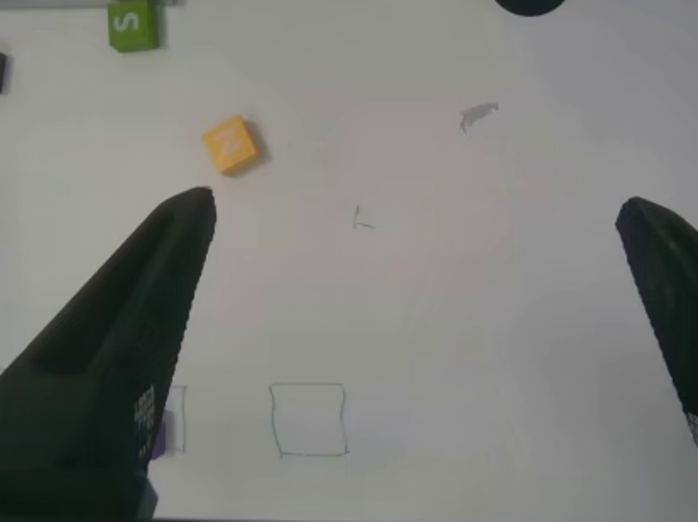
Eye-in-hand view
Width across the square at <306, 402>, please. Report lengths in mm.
48

